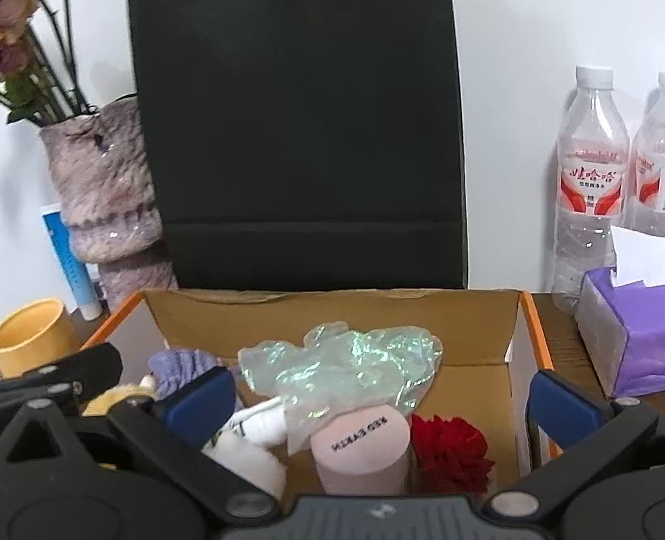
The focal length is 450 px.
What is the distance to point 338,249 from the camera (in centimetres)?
33.4

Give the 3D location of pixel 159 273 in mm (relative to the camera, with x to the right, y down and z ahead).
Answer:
(-184, 4, 457)

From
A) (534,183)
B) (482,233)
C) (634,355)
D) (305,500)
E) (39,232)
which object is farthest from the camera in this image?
(39,232)

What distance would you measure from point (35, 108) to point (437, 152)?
384 millimetres

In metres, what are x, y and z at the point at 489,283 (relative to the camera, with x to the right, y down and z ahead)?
(0.162, 0.015, 0.449)

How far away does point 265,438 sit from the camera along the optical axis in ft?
0.82

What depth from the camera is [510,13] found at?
0.32 metres

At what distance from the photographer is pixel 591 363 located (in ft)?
1.05

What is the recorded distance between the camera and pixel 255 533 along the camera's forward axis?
0.05m

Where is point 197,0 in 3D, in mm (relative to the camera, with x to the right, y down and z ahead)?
(-104, -195, 279)

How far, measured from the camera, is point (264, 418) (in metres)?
0.26

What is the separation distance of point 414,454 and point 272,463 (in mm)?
82

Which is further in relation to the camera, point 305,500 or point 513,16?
point 513,16

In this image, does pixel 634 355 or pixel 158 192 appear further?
pixel 158 192

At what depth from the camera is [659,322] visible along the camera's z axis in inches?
9.81

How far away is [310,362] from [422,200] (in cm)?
13.1

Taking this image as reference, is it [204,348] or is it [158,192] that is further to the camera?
[204,348]

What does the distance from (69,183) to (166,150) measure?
124 millimetres

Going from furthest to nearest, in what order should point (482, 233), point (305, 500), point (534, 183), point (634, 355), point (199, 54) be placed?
point (482, 233) → point (534, 183) → point (199, 54) → point (634, 355) → point (305, 500)

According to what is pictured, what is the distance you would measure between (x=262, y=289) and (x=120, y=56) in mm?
329

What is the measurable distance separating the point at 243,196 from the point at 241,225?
0.080 feet

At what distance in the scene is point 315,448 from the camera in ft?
0.77

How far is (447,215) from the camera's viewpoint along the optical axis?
0.30 meters
